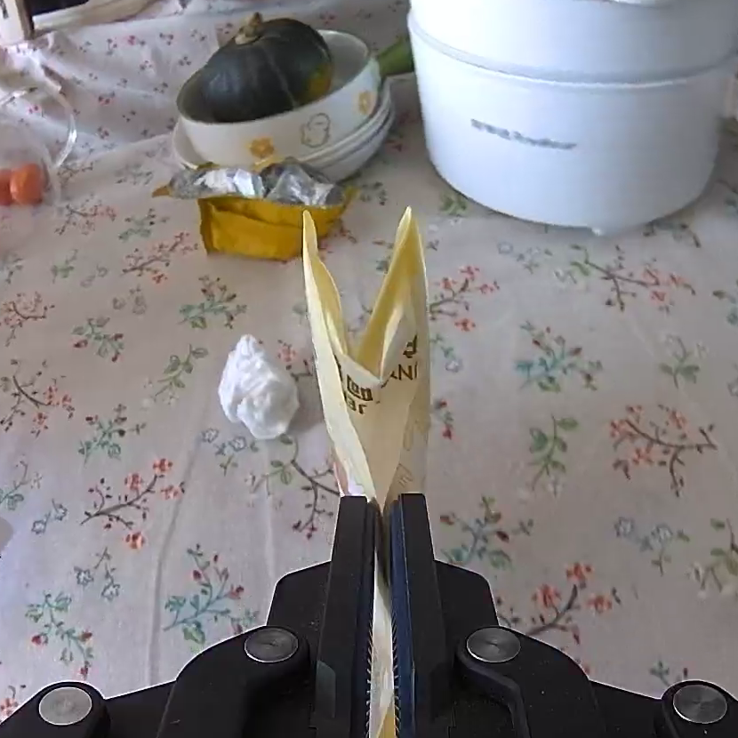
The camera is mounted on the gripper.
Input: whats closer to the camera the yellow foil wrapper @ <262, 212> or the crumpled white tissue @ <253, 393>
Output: the crumpled white tissue
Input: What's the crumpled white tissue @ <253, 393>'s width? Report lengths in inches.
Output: around 1.8 inches
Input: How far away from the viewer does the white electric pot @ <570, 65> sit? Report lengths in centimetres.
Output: around 34.5 centimetres
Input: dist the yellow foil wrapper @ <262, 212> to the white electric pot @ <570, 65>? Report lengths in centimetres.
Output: around 22.5 centimetres
